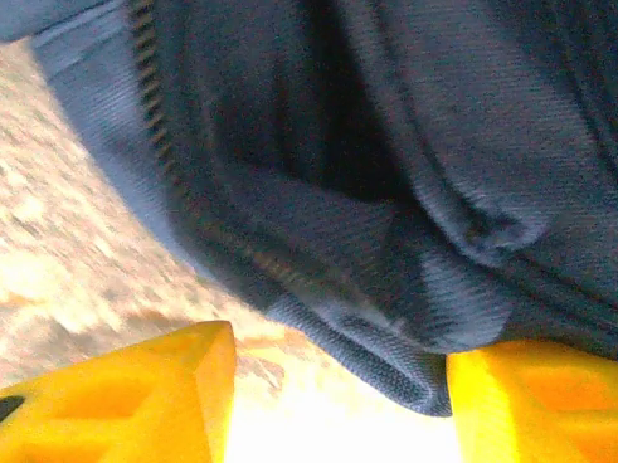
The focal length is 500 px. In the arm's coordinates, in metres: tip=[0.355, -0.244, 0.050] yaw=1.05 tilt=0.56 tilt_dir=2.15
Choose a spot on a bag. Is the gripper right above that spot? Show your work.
Bag: pixel (409, 97)
Where the gripper would land: (337, 347)
Error right in the image ≈ 0.002 m
Error up in the image ≈ 0.043 m
Image right, in the arm's axes = (cos(yaw), sin(yaw)) = (cos(1.05), sin(1.05)) = (0.498, 0.867)
Image up, in the arm's axes = (-sin(yaw), cos(yaw)) = (-0.867, 0.498)
Move = error right * image right + error up * image up = 0.002 * (0.498, 0.867) + 0.043 * (-0.867, 0.498) = (-0.036, 0.023) m
Goal = tip + move = (0.355, -0.244) + (-0.036, 0.023) = (0.319, -0.221) m
Distance to move = sqrt((-0.036)^2 + 0.023^2) = 0.043 m
Lined up (within 0.02 m)? 0.043 >= 0.02, so no
